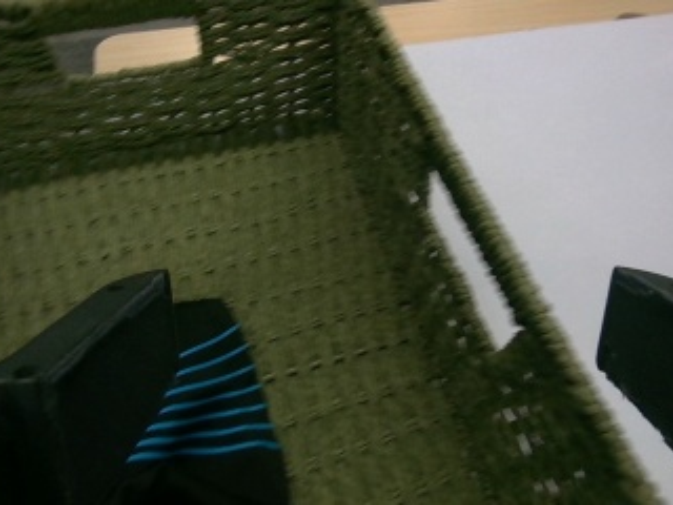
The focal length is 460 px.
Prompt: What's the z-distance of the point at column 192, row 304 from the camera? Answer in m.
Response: roughly 0.234 m

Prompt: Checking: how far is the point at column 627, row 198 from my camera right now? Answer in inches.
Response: roughly 13.0 in

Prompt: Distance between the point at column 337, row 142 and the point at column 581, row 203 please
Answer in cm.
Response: roughly 18.3 cm

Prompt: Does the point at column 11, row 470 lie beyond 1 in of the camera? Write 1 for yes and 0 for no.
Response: 1

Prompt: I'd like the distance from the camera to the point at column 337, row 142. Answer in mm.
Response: roughly 322 mm

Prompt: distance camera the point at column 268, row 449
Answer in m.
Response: roughly 0.211 m

